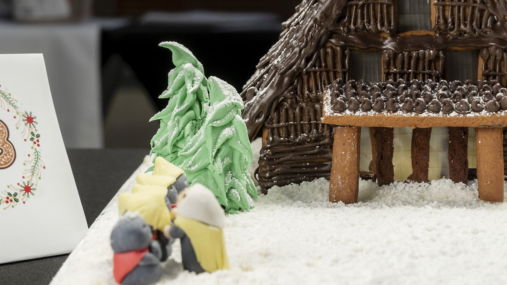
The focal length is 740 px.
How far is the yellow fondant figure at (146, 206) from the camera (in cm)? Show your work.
Endpoints: (118, 209), (169, 209)
Real size: about 5.5 cm
Size in pixels = 169 - 118 = 51 px
Depth = focal length * real size / size in pixels = 740 * 5.5 / 51 = 79.8 cm
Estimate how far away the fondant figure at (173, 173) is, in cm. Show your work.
Endpoints: (156, 156), (180, 192)
Real size: about 5.4 cm
Size in pixels = sqrt((180 - 156)^2 + (192 - 156)^2) = 43 px
Depth = focal length * real size / size in pixels = 740 * 5.4 / 43 = 92.9 cm
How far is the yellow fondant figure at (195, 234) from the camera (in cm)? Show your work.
Endpoints: (193, 184), (201, 272)
Real size: about 9.2 cm
Size in pixels = sqrt((201 - 193)^2 + (272 - 184)^2) = 88 px
Depth = focal length * real size / size in pixels = 740 * 9.2 / 88 = 77.4 cm
